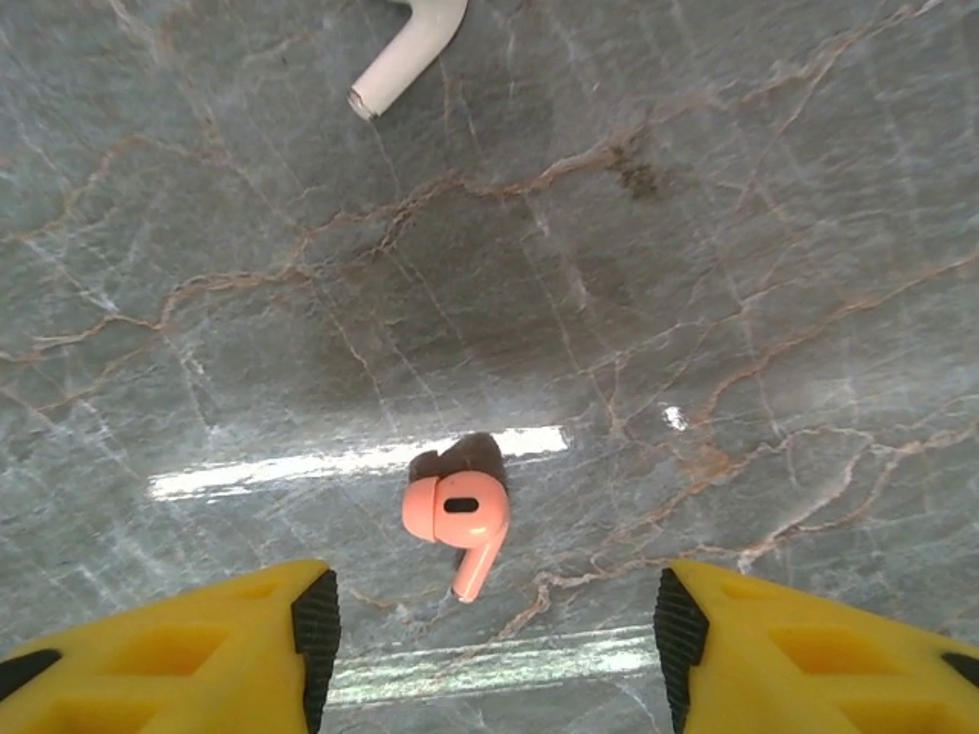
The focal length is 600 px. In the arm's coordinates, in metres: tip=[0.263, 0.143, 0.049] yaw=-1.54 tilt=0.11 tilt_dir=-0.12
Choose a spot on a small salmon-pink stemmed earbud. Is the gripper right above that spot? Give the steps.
Small salmon-pink stemmed earbud: at (461, 511)
Where the gripper would land: (495, 500)
Offset right in the picture ≈ -0.006 m
Offset up in the picture ≈ -0.003 m
Picture right, in the arm's axes = (cos(yaw), sin(yaw)) = (cos(-1.54), sin(-1.54)) = (0.031, -1.000)
Picture up, in the arm's axes = (-sin(yaw), cos(yaw)) = (1.000, 0.031)
Move = offset right * picture right + offset up * picture up = -0.006 * (0.031, -1.000) + (-0.003) * (1.000, 0.031) = (-0.003, 0.006) m
New position = tip + move = (0.263, 0.143) + (-0.003, 0.006) = (0.260, 0.149) m
Distance to move = sqrt((-0.003)^2 + 0.006^2) = 0.007 m
Lined up (within 0.02 m)? 0.007 < 0.02, so yes
